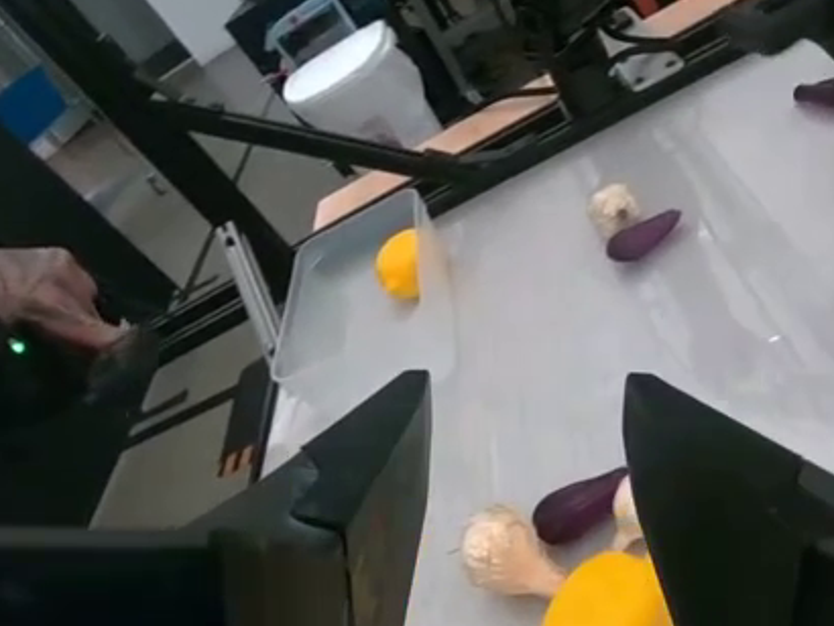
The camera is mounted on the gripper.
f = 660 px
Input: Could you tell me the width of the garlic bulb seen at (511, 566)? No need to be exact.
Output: roughly 0.04 metres
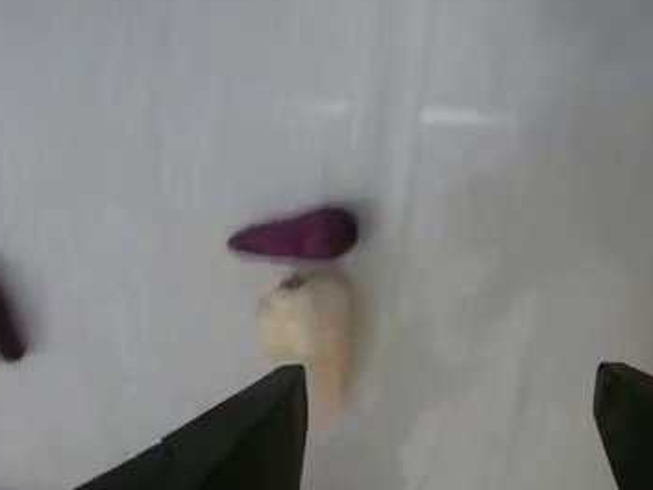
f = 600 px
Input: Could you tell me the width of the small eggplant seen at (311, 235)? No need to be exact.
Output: roughly 0.02 metres
